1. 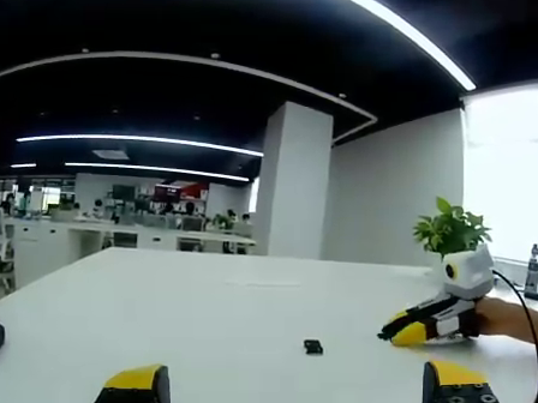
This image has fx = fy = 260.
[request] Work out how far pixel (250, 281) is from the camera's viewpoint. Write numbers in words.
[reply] sixty centimetres
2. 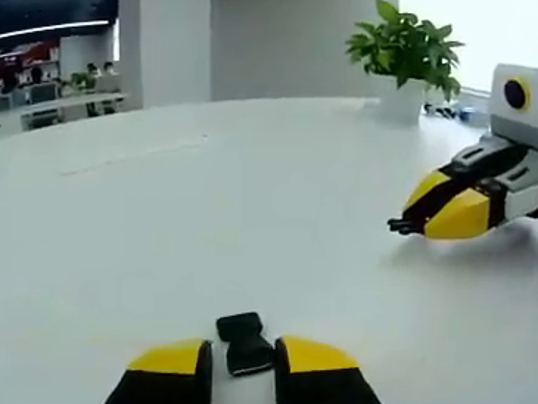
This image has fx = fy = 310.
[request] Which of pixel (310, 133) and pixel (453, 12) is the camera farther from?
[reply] pixel (453, 12)
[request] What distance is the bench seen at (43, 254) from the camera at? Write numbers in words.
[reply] eighteen centimetres
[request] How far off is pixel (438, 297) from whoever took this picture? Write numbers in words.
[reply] sixteen centimetres
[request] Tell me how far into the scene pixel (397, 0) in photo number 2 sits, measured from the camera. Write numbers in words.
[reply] one hundred ninety-three centimetres
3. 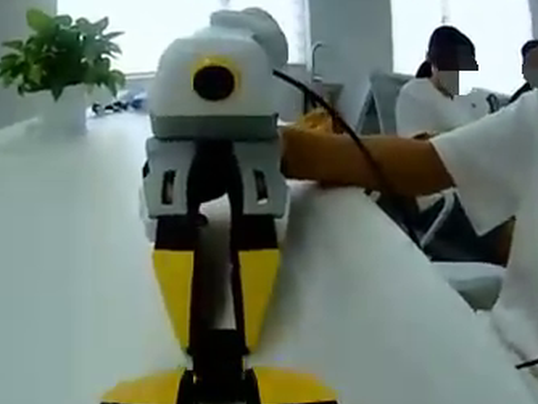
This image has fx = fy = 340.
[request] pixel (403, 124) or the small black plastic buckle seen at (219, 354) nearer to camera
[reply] the small black plastic buckle seen at (219, 354)
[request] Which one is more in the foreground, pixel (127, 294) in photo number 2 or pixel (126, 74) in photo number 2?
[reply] pixel (127, 294) in photo number 2
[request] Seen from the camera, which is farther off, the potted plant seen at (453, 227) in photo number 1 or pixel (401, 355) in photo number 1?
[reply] the potted plant seen at (453, 227) in photo number 1
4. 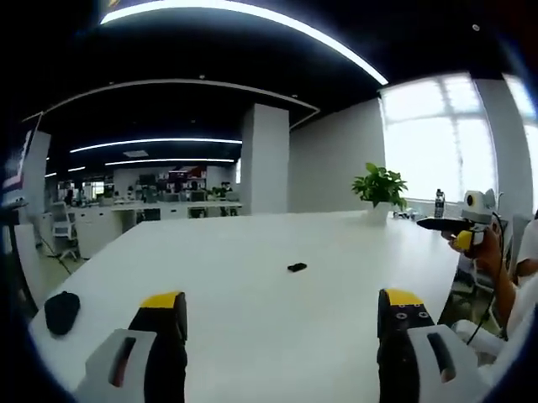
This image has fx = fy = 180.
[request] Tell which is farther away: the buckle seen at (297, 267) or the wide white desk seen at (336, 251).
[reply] the wide white desk
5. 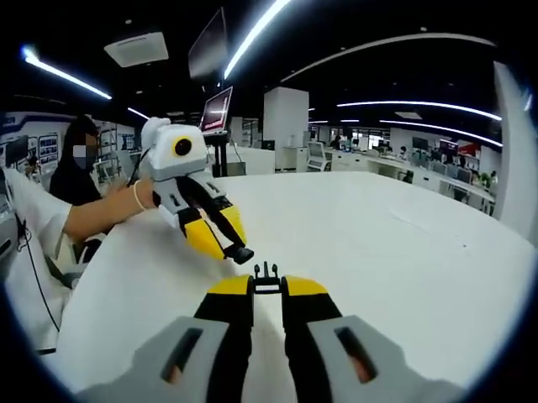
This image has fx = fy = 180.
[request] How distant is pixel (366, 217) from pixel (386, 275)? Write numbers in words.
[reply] eighteen centimetres
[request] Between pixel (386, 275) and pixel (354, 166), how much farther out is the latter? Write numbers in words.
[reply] two hundred sixty centimetres
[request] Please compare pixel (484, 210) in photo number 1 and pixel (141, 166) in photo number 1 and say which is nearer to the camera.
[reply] pixel (484, 210) in photo number 1
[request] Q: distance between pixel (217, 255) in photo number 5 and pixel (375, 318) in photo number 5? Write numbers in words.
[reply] sixteen centimetres
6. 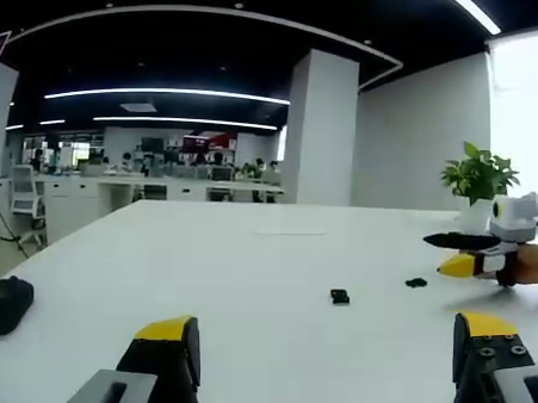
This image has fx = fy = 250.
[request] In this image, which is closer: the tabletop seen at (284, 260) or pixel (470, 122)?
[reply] the tabletop seen at (284, 260)
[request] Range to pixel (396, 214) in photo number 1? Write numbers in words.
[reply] two hundred ninety centimetres
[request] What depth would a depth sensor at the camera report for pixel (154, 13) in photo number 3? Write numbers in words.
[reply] two hundred centimetres
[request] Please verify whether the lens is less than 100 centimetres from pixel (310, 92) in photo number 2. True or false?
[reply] false
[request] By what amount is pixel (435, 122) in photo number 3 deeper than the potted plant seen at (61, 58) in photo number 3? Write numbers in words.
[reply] thirty-seven centimetres
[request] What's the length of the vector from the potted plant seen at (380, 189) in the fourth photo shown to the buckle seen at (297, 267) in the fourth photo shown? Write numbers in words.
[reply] eighty-two centimetres
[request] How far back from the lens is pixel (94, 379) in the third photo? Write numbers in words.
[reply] twelve centimetres
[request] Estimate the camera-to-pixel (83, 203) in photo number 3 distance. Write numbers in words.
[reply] thirty-one centimetres
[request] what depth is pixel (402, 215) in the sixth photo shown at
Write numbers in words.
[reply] one hundred centimetres
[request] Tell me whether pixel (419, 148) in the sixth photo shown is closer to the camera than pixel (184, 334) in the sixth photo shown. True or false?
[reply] false
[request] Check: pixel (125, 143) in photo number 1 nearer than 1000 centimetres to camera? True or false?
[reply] true
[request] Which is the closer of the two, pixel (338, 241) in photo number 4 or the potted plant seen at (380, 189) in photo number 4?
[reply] pixel (338, 241) in photo number 4
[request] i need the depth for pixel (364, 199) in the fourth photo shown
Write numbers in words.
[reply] one hundred one centimetres
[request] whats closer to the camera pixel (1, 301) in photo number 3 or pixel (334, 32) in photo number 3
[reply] pixel (1, 301) in photo number 3
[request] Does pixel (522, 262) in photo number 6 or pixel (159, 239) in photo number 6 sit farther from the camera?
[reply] pixel (159, 239) in photo number 6
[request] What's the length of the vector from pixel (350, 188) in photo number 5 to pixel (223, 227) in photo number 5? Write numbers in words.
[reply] fifty-two centimetres
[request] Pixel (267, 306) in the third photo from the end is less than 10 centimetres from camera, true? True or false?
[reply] false
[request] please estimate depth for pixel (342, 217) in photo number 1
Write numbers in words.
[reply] three hundred ninety-seven centimetres
